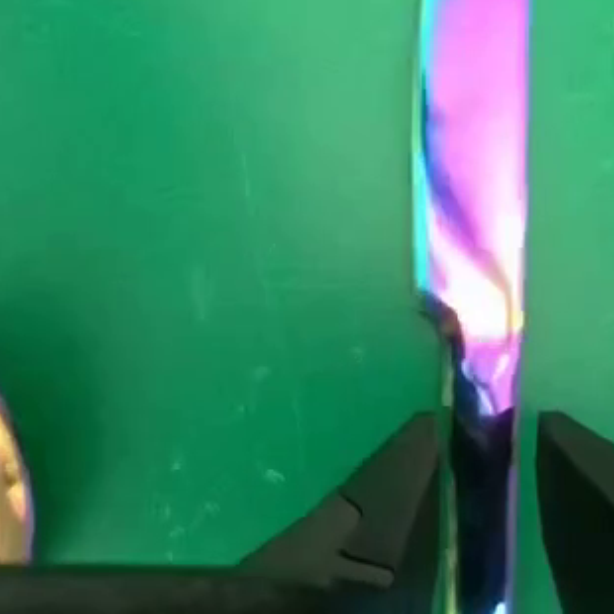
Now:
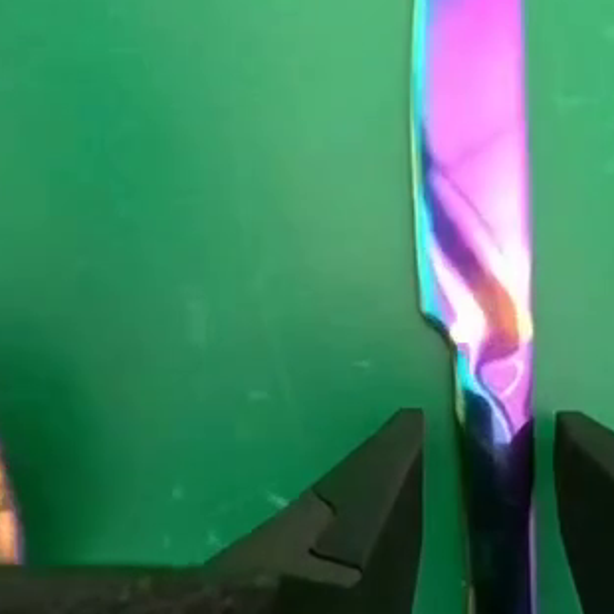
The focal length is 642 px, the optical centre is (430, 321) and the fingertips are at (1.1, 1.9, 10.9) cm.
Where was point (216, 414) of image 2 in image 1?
[214, 390]
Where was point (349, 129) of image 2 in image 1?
[352, 120]
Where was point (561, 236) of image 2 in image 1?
[555, 235]
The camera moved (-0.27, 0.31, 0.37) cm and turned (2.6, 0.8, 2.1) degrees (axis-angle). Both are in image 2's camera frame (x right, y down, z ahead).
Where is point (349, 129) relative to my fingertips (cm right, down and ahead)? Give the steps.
In image 1: (352, 120)
Lens distortion: small
Corrected for the turn = (352, 120) rotated by (-2.6, -0.8, -2.1) degrees = (337, 154)
Parallax in y = 154 − 129 = 25 px
Pixels from centre = 154 − 321 = -167 px
Depth = (focal length × move down − pixels from centre × move ahead) ÷ parallax = (642 × 0.31 − (-167) × 0.37) ÷ 25 = (199.02 − (-61.79)) ÷ 25 = 260.81 ÷ 25 = 10.4 cm
Right of the camera = (x − centre x) × depth ÷ focal length = (349 − 430) × 10.4 ÷ 642 = -1.3 cm
Down from the camera = (y − centre y) × depth ÷ focal length = (129 − 321) × 10.4 ÷ 642 = -3.1 cm
Offset = (right, down, depth) − fingertips = (-1.3, -3.1, 10.4) − (1.1, 1.9, 10.9) = (-2.4, -5.0, -0.5) cm
Between the fingers? no
